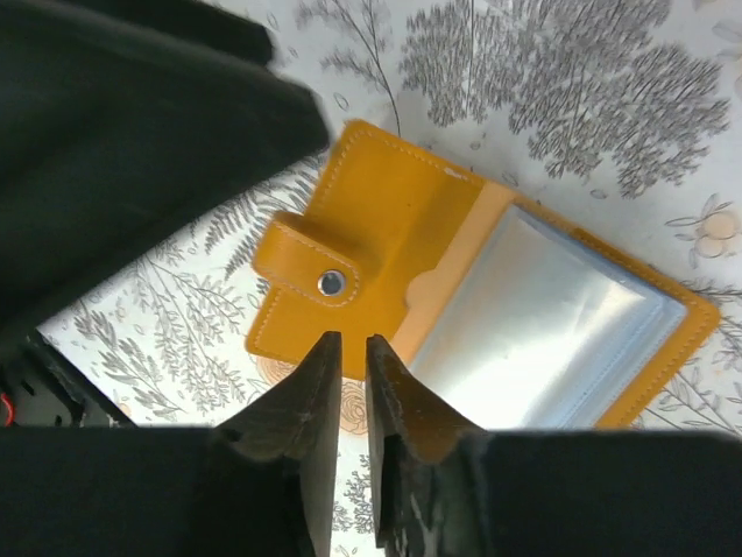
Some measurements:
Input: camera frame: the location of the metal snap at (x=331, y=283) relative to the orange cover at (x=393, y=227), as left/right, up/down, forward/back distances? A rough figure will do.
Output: 0.02m left, 0.02m down, 0.01m back
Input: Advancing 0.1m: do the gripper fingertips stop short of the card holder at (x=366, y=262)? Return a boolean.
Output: False
